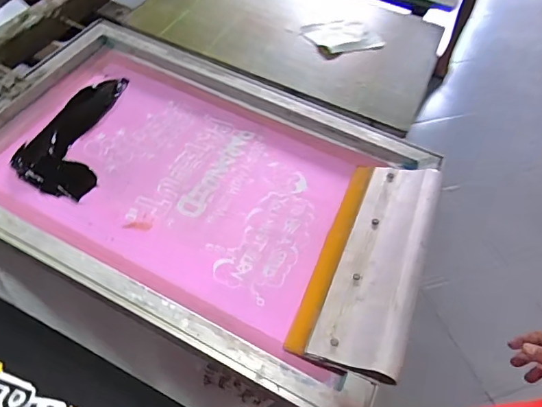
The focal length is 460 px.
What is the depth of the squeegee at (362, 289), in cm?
59.8
